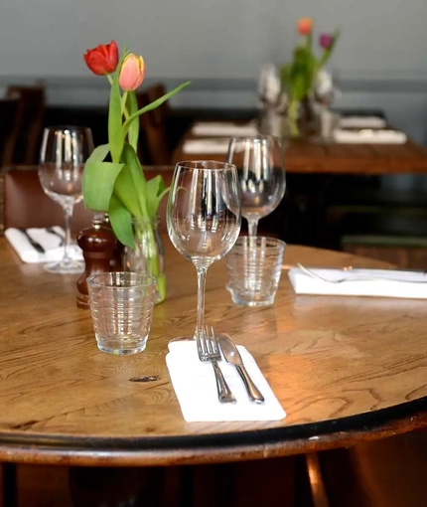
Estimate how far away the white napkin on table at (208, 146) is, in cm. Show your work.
Opposite edges: (182, 146), (228, 146)
Real size ~ 15.9 cm
Apparent size = 228 - 182 = 46 px
Focal length ~ 870 px
Distance = focal length * real size / apparent size = 870 * 15.9 / 46 = 300.7 cm
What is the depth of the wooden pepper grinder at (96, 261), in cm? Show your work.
Opposite edges: (100, 212), (80, 308)
Real size ~ 14.4 cm
Apparent size = sqrt((100 - 80)**2 + (308 - 212)**2) = 98 px
Distance = focal length * real size / apparent size = 870 * 14.4 / 98 = 127.8 cm
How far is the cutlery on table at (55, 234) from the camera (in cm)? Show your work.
Opposite edges: (47, 227), (63, 245)
Real size ~ 4.8 cm
Apparent size = sqrt((63 - 47)**2 + (245 - 227)**2) = 24 px
Distance = focal length * real size / apparent size = 870 * 4.8 / 24 = 174.0 cm
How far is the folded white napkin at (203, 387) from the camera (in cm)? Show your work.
Opposite edges: (169, 343), (285, 416)
Real size ~ 15.0 cm
Apparent size = sqrt((285 - 169)**2 + (416 - 343)**2) = 137 px
Distance = focal length * real size / apparent size = 870 * 15.0 / 137 = 95.3 cm
